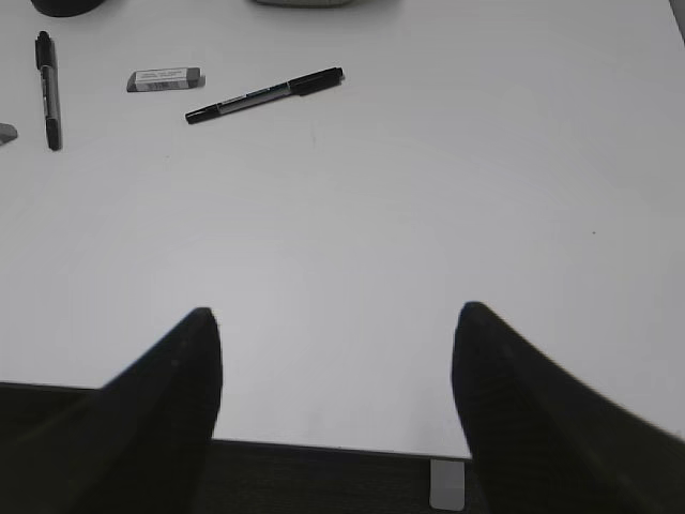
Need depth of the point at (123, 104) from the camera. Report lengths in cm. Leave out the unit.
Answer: 44.9
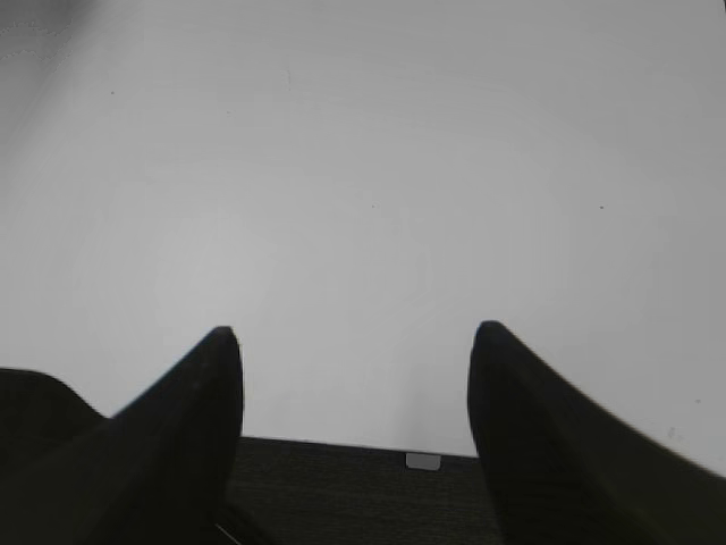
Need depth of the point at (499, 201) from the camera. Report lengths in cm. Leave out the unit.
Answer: 35.2
